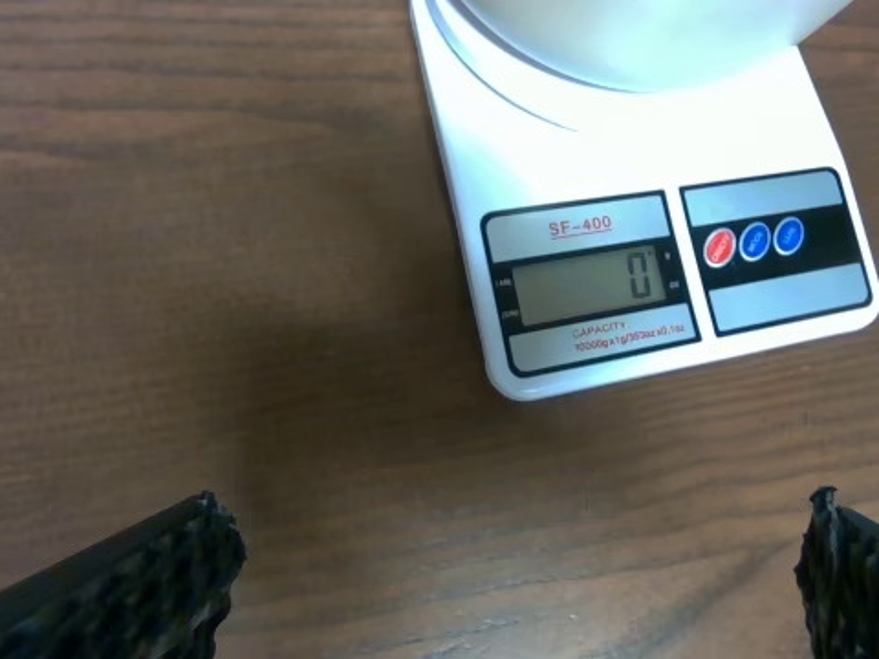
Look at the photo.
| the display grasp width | 19mm. |
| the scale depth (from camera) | 208mm. |
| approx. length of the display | 51mm. |
